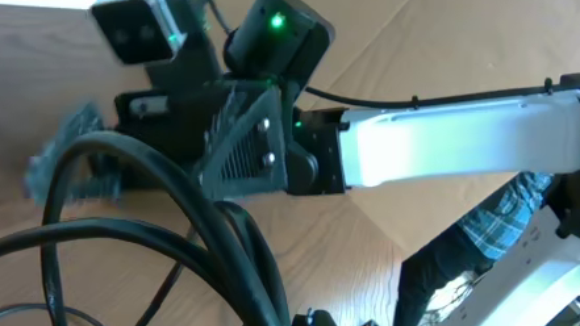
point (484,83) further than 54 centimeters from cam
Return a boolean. true
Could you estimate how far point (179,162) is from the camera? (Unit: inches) 11.5 inches
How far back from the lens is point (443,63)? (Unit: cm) 86.8 centimeters
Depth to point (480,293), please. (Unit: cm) 40.0 centimeters
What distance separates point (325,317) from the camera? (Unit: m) 0.086 meters
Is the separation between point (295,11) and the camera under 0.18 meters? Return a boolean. false
